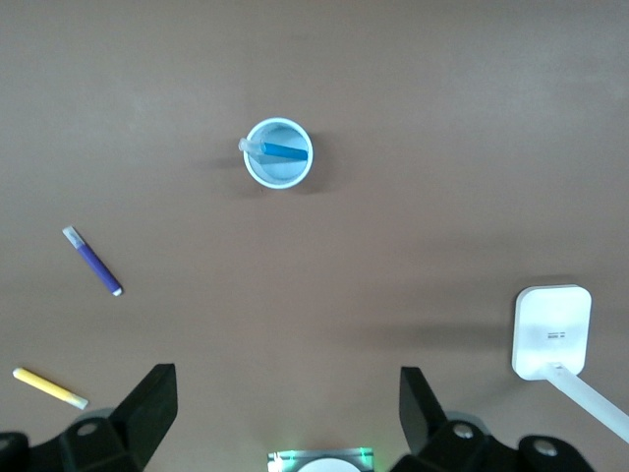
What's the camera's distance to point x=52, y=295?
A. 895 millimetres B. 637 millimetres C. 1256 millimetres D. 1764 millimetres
B.
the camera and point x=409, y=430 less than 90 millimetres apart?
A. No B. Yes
A.
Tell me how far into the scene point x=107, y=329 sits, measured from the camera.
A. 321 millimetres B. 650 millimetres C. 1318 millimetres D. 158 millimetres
B.
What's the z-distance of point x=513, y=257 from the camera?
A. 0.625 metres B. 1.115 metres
A.
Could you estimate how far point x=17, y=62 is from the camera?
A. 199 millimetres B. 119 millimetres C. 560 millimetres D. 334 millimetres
C.
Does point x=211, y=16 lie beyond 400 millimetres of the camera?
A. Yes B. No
A.
